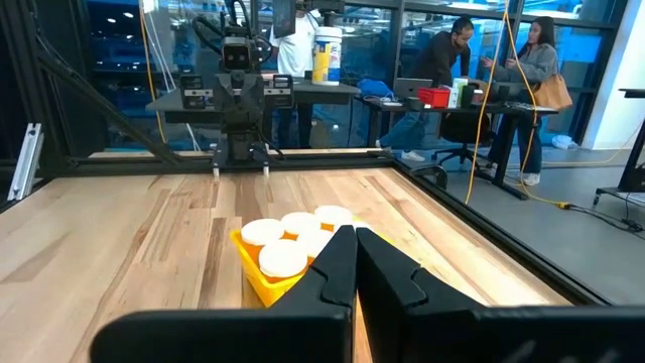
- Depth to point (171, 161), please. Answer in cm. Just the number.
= 70.1
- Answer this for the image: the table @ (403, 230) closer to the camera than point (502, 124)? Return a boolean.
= true
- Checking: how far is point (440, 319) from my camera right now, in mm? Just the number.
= 45
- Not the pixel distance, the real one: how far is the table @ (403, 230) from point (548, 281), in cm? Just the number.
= 19.8
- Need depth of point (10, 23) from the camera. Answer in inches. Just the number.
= 21.0
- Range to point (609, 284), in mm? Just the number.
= 1809
